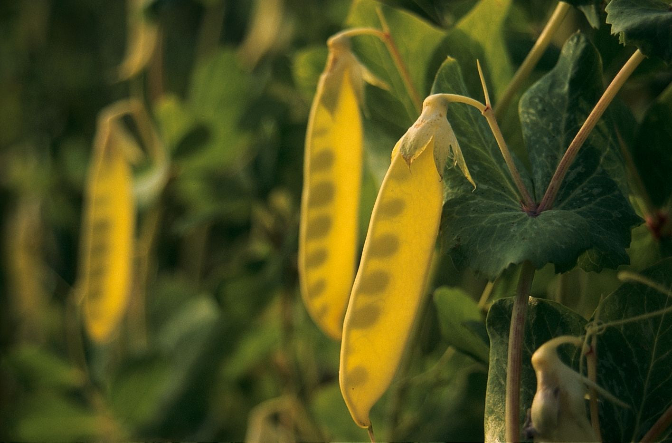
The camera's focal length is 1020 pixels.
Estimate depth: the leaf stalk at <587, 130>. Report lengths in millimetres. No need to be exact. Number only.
244
